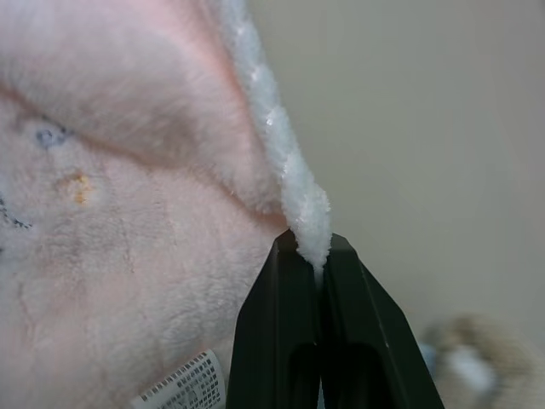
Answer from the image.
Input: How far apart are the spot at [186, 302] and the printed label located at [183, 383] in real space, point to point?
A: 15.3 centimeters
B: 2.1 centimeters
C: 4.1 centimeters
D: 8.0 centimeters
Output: B
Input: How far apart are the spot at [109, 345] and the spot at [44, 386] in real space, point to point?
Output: 1.7 centimeters
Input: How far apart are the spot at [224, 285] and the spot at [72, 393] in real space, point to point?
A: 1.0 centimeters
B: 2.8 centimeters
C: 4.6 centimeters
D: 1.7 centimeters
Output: C
